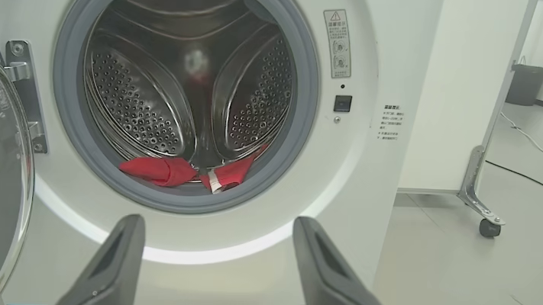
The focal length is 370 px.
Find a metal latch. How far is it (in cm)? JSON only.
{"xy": [20, 70], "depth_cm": 43.5}
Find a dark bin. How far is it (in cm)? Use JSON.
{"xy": [528, 75], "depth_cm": 285.1}
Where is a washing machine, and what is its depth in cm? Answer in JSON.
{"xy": [91, 17], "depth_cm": 43.2}
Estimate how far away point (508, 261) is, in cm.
102.2
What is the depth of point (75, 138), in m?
0.49
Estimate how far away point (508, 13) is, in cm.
96.8
